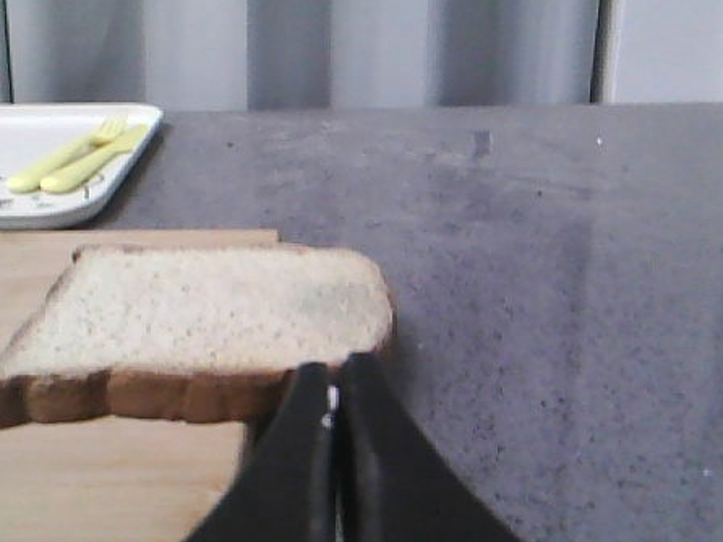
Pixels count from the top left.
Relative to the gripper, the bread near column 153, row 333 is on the left.
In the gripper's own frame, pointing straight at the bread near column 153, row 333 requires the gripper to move down.
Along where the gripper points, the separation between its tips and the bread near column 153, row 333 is 157 mm.
